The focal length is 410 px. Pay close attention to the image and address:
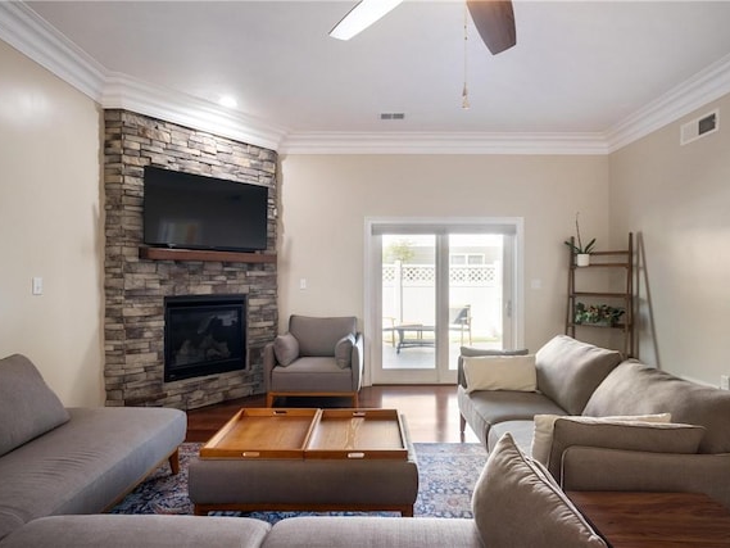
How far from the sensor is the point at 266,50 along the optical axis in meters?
2.87

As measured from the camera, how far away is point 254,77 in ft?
10.8

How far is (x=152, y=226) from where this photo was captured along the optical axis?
354 cm

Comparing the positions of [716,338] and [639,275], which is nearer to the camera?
[716,338]

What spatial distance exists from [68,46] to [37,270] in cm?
157

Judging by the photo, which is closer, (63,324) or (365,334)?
(63,324)

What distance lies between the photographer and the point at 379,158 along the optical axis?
465 cm

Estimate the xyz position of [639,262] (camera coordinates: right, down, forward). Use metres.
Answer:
(2.78, -0.12, 4.08)

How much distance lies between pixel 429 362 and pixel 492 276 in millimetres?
1242

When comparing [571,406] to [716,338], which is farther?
[716,338]

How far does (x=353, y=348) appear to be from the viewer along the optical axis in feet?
12.3

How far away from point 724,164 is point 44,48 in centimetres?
495

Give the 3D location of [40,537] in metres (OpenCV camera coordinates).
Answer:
(-1.01, 0.82, 1.29)

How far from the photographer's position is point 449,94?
3.50m

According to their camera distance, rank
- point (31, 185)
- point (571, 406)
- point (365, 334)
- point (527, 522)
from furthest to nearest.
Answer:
point (365, 334), point (31, 185), point (571, 406), point (527, 522)

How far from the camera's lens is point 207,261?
3.95m

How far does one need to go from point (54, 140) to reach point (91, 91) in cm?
61

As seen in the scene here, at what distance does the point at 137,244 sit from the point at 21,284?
961 millimetres

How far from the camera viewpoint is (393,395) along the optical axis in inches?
169

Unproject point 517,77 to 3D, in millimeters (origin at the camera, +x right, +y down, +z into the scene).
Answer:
(1206, -1547, 3192)

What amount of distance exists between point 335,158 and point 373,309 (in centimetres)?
179

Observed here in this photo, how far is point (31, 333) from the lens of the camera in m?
2.78

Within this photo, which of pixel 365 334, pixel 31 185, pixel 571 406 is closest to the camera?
pixel 571 406
